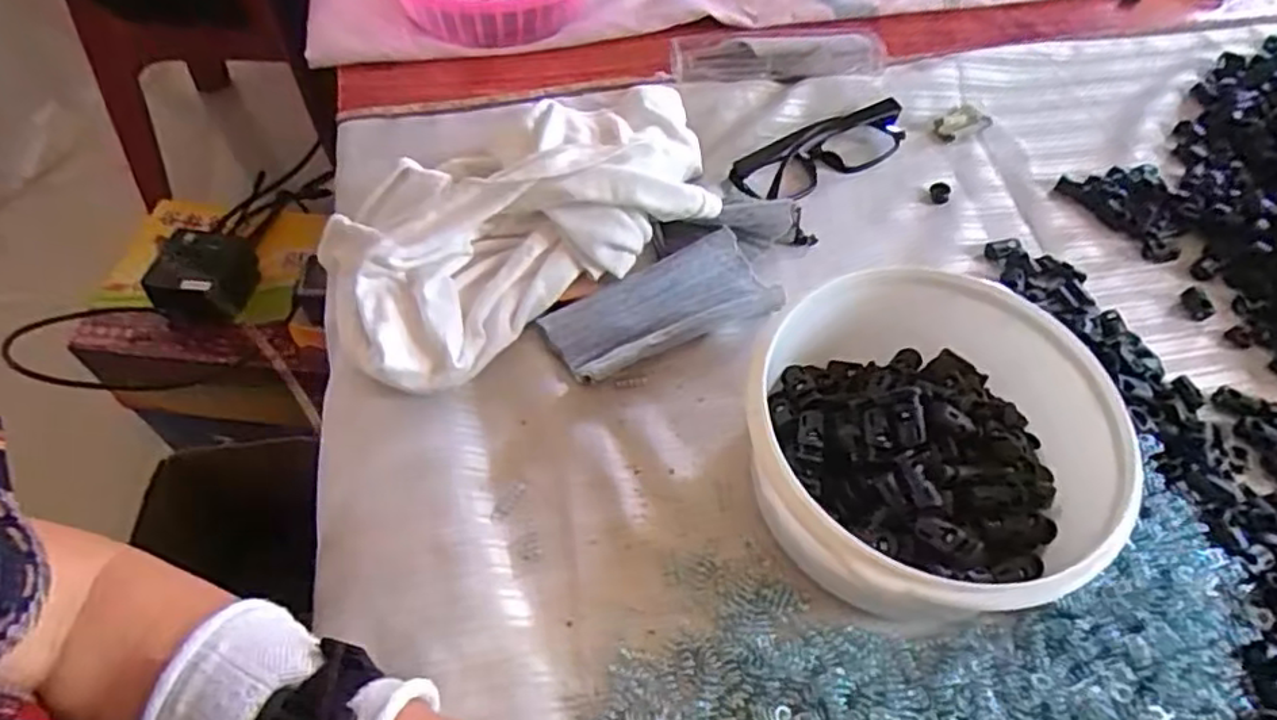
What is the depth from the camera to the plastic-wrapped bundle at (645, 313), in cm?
42.9
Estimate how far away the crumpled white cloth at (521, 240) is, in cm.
44.2
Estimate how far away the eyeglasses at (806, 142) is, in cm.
50.3
